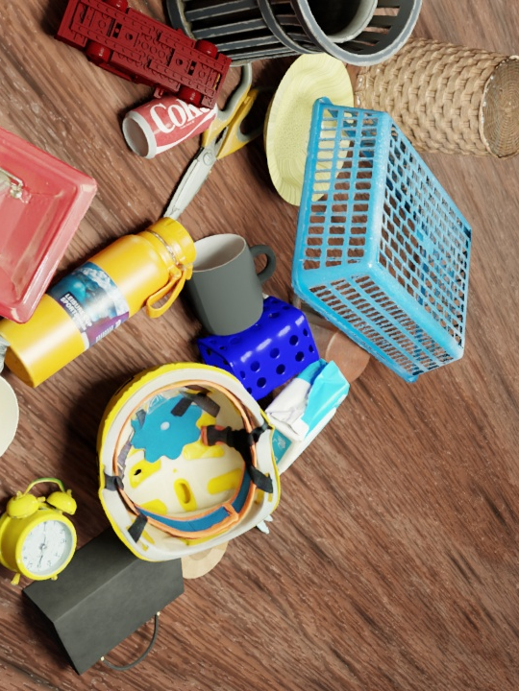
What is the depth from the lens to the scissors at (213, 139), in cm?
102.7
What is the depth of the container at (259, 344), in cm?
107.4
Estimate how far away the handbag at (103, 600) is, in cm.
110.0
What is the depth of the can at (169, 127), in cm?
95.0
